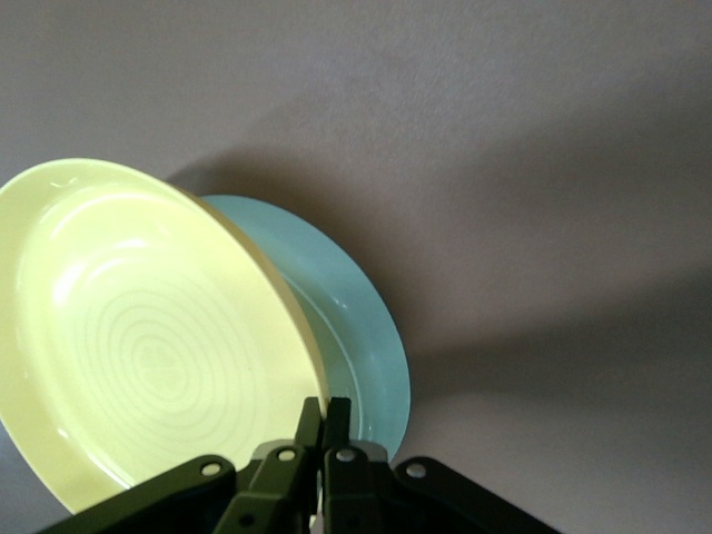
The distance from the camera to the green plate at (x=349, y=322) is 19.5 centimeters.
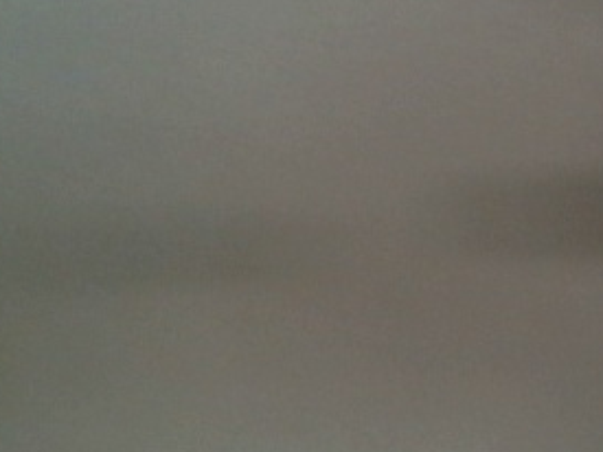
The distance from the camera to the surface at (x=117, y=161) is 37.2 centimeters.
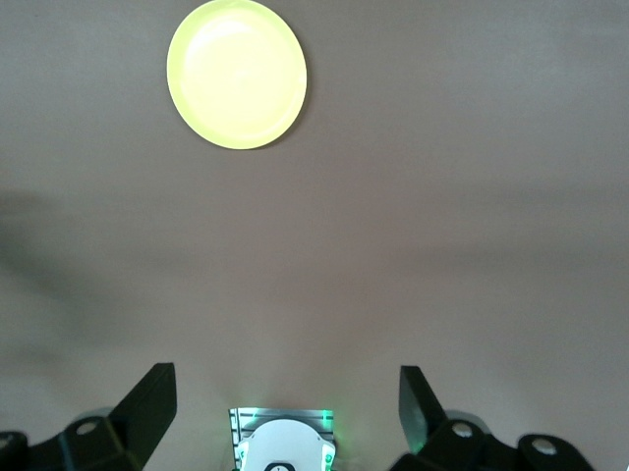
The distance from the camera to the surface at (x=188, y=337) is 65.9 centimeters.
